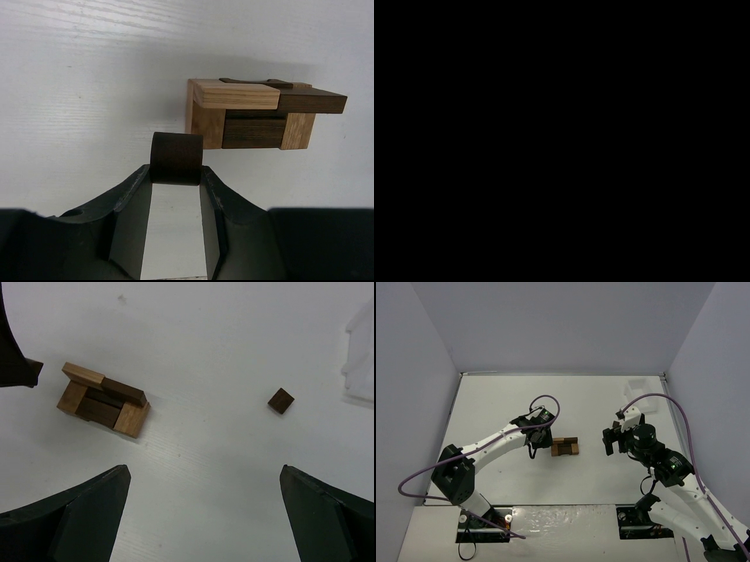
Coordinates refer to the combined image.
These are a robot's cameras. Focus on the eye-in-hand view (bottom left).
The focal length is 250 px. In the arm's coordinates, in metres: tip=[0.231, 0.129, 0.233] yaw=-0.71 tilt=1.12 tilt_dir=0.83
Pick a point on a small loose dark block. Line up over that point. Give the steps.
Small loose dark block: pixel (281, 401)
Going straight down, the gripper lands at: (194, 490)
Error right in the image ≈ 0.136 m
Error up in the image ≈ 0.137 m
Image right, in the arm's axes = (cos(yaw), sin(yaw)) = (cos(-0.71), sin(-0.71)) = (0.758, -0.652)
Image up, in the arm's axes = (-sin(yaw), cos(yaw)) = (0.652, 0.758)
Move = error right × image right + error up × image up = 0.136 × (0.758, -0.652) + 0.137 × (0.652, 0.758) = (0.192, 0.015) m
Goal = tip + move = (0.231, 0.129) + (0.192, 0.015) = (0.423, 0.144) m
Length of the move = √(0.192² + 0.015²) = 0.193 m
Lined up already (within 0.02 m)? 0.193 ≥ 0.02, so no
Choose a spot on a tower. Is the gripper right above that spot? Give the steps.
Tower: pixel (102, 401)
Going straight down, the gripper lands at: (194, 490)
Error right in the image ≈ -0.137 m
Error up in the image ≈ 0.126 m
Image right, in the arm's axes = (cos(yaw), sin(yaw)) = (cos(-0.71), sin(-0.71)) = (0.758, -0.652)
Image up, in the arm's axes = (-sin(yaw), cos(yaw)) = (0.652, 0.758)
Move = error right × image right + error up × image up = -0.137 × (0.758, -0.652) + 0.126 × (0.652, 0.758) = (-0.022, 0.185) m
Goal = tip + move = (0.231, 0.129) + (-0.022, 0.185) = (0.209, 0.314) m
Length of the move = √((-0.022)² + 0.185²) = 0.186 m
Lined up (within 0.02 m)? 0.186 ≥ 0.02, so no
